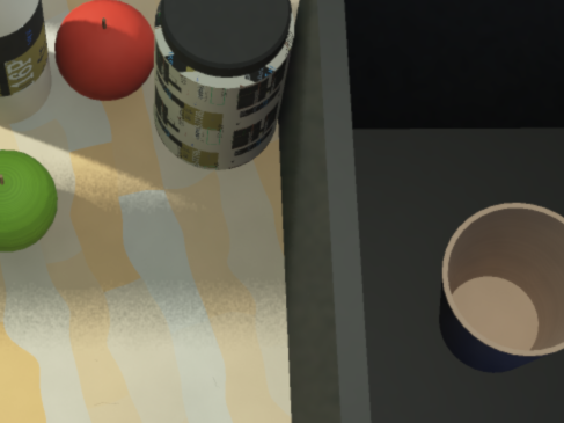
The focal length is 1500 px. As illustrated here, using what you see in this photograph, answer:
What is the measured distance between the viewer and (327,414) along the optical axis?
718 mm

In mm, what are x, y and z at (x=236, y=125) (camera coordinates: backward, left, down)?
(-880, 26, -50)

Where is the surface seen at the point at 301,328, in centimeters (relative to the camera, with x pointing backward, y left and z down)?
(-82.9, -1.1, 6.4)

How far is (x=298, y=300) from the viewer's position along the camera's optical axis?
846 millimetres

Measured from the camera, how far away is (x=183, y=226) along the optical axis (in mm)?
930

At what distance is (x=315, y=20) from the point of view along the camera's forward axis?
752mm

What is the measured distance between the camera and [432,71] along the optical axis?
0.888 meters

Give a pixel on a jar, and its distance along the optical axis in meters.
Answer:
(220, 59), 0.815 meters

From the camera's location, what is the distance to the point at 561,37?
2.808 ft

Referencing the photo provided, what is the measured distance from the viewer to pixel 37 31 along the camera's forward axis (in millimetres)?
869

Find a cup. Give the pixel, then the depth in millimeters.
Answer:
(517,286), 926 millimeters

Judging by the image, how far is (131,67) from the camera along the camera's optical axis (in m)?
0.915
